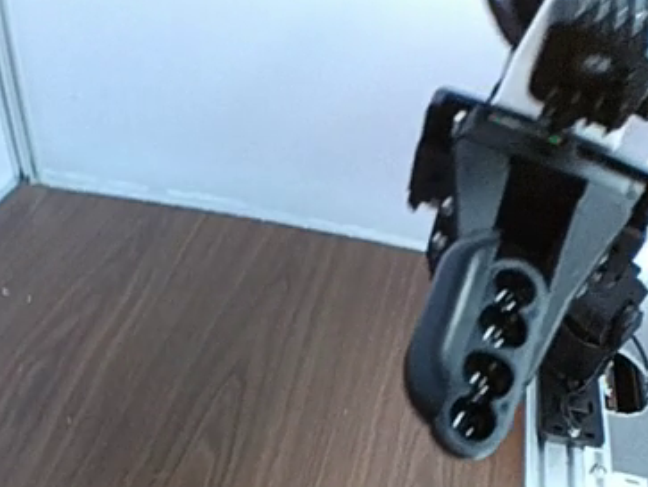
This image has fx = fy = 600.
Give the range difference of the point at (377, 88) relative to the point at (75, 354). 13.5 cm
